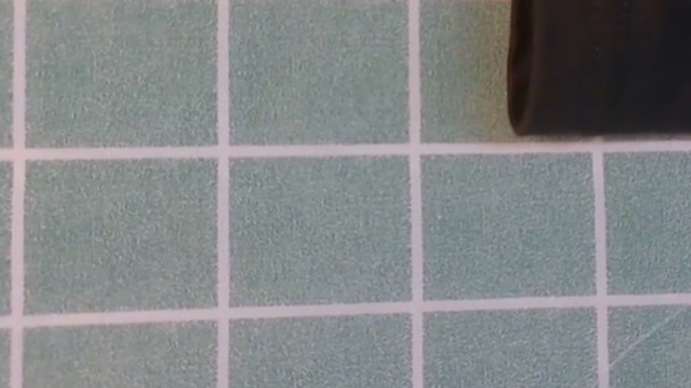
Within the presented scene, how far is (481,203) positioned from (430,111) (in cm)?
2.7

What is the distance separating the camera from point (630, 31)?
0.28 meters

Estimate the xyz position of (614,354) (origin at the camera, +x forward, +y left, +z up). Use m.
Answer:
(0.288, -0.068, -0.041)

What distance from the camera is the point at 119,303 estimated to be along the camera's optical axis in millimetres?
276

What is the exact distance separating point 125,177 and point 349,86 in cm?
5.9

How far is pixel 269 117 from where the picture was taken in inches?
10.99

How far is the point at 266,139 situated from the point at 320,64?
23 mm

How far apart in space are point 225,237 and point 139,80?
4.4 cm

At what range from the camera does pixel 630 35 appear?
0.28 meters

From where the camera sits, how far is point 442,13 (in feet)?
0.93

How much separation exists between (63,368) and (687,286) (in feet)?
0.51

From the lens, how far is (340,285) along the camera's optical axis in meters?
0.28

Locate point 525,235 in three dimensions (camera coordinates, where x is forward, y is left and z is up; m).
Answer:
(0.285, -0.046, -0.010)

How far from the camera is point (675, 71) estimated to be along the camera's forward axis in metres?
0.29

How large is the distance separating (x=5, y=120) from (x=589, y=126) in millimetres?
143

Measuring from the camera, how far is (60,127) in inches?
10.80

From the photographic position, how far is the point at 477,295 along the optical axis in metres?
0.28

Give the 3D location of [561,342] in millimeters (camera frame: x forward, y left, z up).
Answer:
(287, -55, -38)
